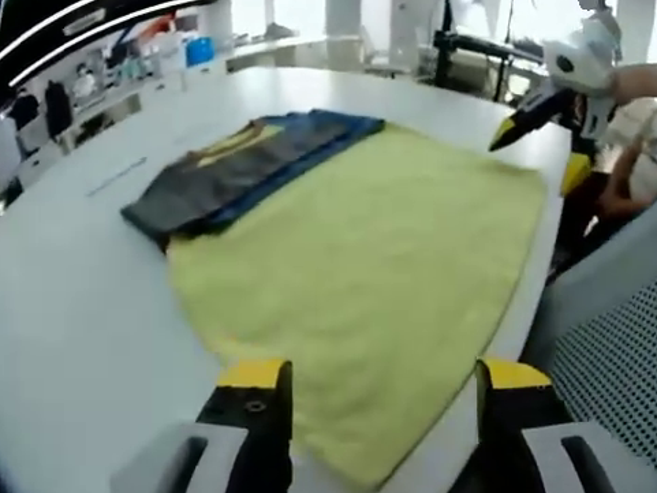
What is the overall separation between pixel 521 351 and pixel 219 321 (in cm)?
19.7

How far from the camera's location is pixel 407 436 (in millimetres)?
120

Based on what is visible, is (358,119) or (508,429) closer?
(508,429)

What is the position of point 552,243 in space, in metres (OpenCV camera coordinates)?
(0.196, -0.002, 0.201)

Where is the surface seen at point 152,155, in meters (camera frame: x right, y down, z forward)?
(-0.327, -0.159, 0.438)

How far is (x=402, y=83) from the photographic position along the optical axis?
24.57 inches

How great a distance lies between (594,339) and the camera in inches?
4.34

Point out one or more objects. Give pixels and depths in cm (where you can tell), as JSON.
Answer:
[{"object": "yellow cloth", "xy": [357, 247], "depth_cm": 22.1}, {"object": "white worktop", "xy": [56, 316]}]

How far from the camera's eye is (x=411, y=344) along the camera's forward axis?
15.8 cm

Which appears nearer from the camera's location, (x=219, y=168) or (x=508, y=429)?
(x=508, y=429)

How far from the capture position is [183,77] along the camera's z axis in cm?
183.6

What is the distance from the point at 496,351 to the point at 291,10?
5720 millimetres

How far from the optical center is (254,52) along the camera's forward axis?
2.227 metres

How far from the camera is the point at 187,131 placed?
49.6 cm

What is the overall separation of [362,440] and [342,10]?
449.9cm

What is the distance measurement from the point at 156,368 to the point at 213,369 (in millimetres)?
47

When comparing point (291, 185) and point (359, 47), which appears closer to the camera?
point (291, 185)

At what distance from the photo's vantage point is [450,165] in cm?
30.4
